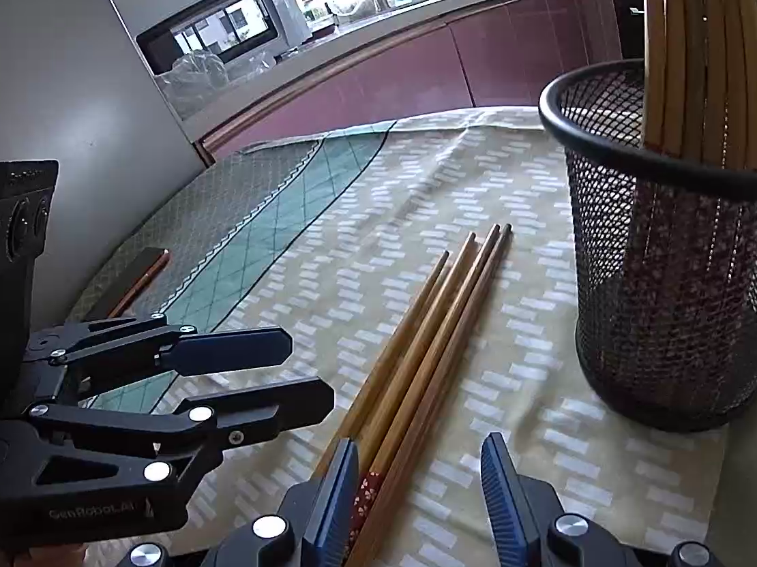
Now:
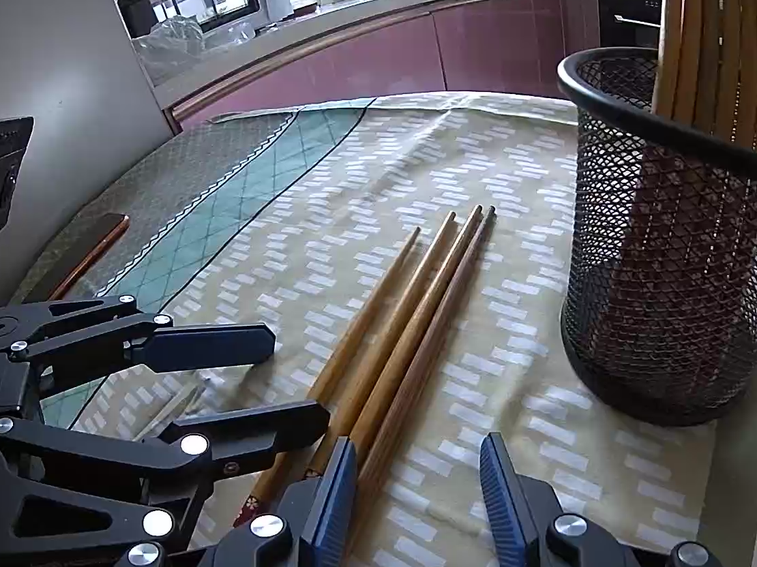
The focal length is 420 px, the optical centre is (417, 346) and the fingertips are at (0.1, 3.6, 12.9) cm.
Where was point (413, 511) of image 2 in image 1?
[436, 520]
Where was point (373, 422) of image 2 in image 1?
[397, 437]
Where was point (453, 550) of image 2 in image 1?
[472, 556]
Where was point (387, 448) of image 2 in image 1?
[411, 462]
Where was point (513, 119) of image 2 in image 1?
[528, 133]
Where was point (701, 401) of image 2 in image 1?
[709, 406]
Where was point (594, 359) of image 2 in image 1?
[604, 371]
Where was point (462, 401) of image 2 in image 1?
[482, 416]
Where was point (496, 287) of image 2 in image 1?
[514, 304]
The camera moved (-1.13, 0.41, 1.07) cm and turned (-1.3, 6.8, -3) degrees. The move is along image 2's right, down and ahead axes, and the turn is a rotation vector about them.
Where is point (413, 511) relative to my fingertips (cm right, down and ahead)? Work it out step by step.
In image 1: (436, 520)
Lens distortion: small
With the camera's turn undone = (436, 520) rotated by (1.3, -6.8, 3) degrees = (377, 509)
Shift in x = 377 - 413 = -36 px
Pixels from centre = 377 - 417 = -40 px
Depth = (focal length * move right - pixels from centre * move ahead) / shift = (420 * (-1.13) - (-40) * 1.07) / (-36) = (-474.6 - (-42.8)) / (-36) = -431.8 / (-36) = 12.0 cm
Right of the camera: about -0.1 cm
Down from the camera: about 5.0 cm
From the fingertips = (right, down, depth) - fingertips = (-0.1, 5.0, 12.0) - (0.1, 3.6, 12.9) = (-0.2, 1.4, -0.9) cm
Between the fingers? maybe
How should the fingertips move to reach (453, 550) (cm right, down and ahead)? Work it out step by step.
In image 1: (472, 556)
Lens distortion: noticeable, but triangulation still works here
With the camera's turn undone = (472, 556) rotated by (1.3, -6.8, 3) degrees = (411, 544)
Shift in x = 411 - 453 = -42 px
Pixels from centre = 411 - 417 = -6 px
Depth = (focal length * move right - pixels from centre * move ahead) / shift = (420 * (-1.13) - (-6) * 1.07) / (-42) = (-474.6 - (-6.42)) / (-42) = -468.18 / (-42) = 11.1 cm
Right of the camera: about 1.0 cm
Down from the camera: about 5.9 cm
From the fingertips = (right, down, depth) - fingertips = (1.0, 5.9, 11.1) - (0.1, 3.6, 12.9) = (0.9, 2.3, -1.8) cm
Between the fingers? no
